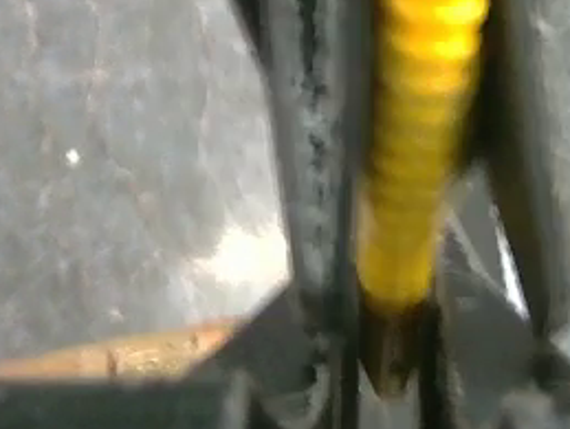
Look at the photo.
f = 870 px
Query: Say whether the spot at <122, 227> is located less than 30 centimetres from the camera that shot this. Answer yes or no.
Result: no
